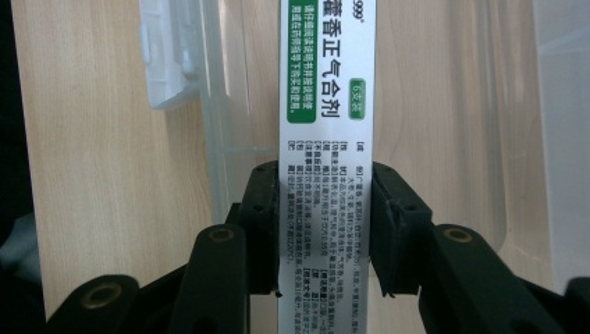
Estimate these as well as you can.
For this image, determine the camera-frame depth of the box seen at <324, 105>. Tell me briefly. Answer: The box seen at <324, 105> sits about 9.2 cm away.
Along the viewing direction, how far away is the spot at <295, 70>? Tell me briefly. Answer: About 9.2 cm from the camera.
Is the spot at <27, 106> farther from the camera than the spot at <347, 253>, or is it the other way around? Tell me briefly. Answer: The spot at <27, 106> is more distant.
